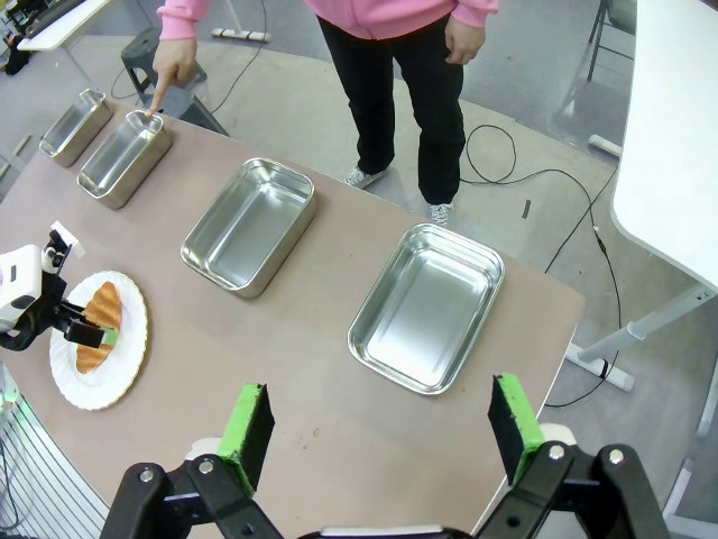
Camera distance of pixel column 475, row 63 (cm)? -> About 187.6 centimeters.
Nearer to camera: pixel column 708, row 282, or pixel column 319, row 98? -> Pixel column 708, row 282.
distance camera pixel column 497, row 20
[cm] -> About 201.0 centimeters.
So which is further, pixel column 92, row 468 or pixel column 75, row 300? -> Pixel column 75, row 300.
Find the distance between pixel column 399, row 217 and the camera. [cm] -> About 55.0 centimeters.
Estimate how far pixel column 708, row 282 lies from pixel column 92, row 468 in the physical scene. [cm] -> About 99.0 centimeters.
